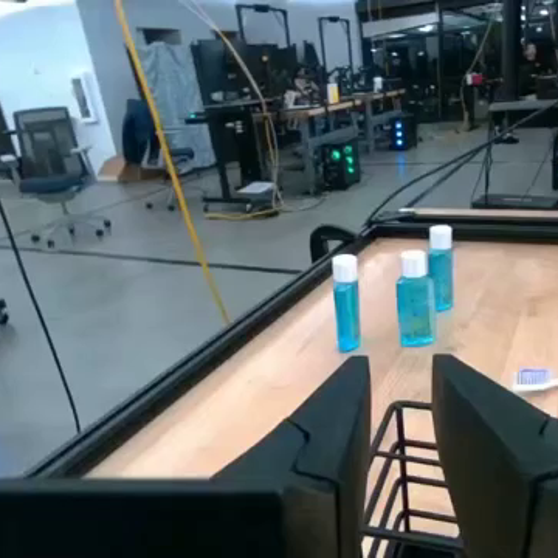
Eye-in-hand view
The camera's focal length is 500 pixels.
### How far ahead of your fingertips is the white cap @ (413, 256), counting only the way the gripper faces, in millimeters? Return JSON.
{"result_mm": 337}

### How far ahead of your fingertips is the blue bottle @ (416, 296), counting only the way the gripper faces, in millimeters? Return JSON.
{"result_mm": 331}

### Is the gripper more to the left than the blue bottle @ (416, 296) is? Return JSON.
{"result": true}

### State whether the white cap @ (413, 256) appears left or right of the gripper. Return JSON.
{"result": "right"}

